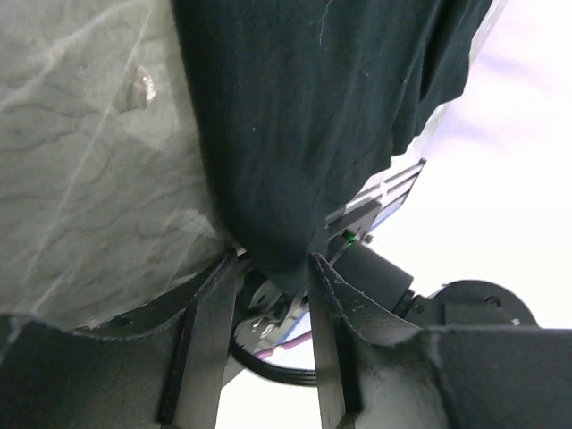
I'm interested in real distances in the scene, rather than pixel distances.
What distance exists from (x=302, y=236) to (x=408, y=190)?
1.262ft

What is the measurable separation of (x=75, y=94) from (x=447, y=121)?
18.40 inches

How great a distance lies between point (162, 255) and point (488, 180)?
0.447 m

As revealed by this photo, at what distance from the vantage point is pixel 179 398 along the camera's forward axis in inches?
2.99

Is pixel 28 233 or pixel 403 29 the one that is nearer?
pixel 28 233

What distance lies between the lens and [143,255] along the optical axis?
0.338 ft

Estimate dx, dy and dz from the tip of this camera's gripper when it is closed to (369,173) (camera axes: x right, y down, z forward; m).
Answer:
(0.058, -0.044, 0.064)

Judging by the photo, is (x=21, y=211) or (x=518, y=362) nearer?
(x=518, y=362)

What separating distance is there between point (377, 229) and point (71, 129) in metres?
0.405

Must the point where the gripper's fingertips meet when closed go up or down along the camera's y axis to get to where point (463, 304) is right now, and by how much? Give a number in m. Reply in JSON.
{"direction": "down", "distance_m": 0.033}

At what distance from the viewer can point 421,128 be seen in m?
0.260

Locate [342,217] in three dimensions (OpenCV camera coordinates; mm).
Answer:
(44, 1, 267)

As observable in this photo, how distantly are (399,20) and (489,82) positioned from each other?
0.332m

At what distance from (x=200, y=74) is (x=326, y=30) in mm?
50

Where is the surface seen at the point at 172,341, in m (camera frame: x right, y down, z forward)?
(-0.023, 0.026, 0.072)

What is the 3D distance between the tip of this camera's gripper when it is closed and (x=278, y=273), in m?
0.017

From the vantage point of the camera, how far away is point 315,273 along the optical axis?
0.118 metres

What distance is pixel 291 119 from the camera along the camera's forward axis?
11.8 cm

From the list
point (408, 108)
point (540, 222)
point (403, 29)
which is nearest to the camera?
point (403, 29)

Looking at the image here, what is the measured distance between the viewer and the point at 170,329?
7.0 cm

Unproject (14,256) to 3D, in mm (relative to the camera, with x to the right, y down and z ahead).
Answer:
(-55, 8, 70)

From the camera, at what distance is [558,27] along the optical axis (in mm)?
364

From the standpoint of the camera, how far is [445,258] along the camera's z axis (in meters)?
0.498

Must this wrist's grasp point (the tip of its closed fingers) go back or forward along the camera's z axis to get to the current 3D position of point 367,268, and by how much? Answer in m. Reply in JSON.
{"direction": "forward", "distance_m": 0.084}

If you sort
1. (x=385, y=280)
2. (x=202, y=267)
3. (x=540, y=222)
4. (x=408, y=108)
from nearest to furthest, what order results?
(x=202, y=267) < (x=408, y=108) < (x=385, y=280) < (x=540, y=222)

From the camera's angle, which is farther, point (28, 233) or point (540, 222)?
point (540, 222)

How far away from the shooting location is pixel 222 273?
0.120 m
